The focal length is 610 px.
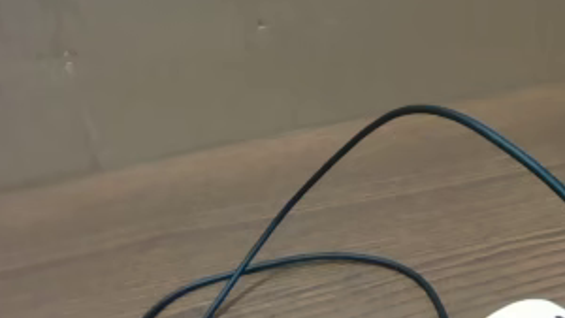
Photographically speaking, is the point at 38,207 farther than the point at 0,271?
Yes

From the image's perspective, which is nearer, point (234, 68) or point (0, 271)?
point (0, 271)

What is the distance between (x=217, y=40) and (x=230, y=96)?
0.195 feet

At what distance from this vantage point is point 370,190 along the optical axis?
50.7cm

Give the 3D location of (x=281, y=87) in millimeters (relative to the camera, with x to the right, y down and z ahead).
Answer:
(0, -74, 628)

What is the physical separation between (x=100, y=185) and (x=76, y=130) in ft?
0.213

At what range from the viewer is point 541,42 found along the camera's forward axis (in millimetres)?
620

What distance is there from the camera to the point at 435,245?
1.388 ft

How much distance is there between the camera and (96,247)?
0.514 m

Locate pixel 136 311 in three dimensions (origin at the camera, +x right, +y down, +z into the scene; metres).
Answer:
(-0.098, 0.104, 0.428)

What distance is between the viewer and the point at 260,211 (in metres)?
0.511

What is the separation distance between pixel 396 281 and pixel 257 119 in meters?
0.288

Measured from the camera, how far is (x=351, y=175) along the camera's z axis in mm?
537

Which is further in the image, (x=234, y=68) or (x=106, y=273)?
(x=234, y=68)

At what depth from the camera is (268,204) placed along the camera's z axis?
0.521 meters

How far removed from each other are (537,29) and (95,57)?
1.471ft

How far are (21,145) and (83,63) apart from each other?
11.1cm

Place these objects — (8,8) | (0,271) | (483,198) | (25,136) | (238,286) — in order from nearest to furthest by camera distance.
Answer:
(238,286) → (483,198) → (0,271) → (8,8) → (25,136)

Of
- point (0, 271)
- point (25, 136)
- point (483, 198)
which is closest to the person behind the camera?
point (483, 198)

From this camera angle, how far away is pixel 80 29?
0.596m

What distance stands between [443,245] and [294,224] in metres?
0.120

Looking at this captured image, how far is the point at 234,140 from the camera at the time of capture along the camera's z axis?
0.649 meters

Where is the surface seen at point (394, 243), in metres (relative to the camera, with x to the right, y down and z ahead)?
(0.081, 0.060, 0.435)
